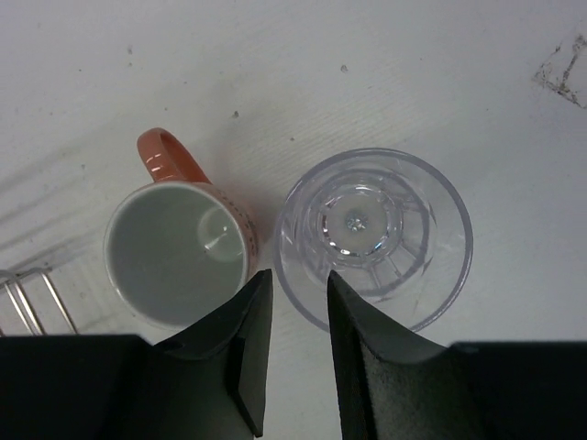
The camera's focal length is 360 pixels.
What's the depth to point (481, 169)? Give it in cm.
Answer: Its depth is about 22.5 cm.
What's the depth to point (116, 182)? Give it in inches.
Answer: Roughly 9.7 in.
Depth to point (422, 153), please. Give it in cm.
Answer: Close to 22.7 cm.
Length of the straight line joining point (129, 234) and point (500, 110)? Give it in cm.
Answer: Estimated: 22.2 cm.
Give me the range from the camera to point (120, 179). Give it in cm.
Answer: Roughly 24.6 cm from the viewpoint.
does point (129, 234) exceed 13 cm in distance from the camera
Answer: Yes
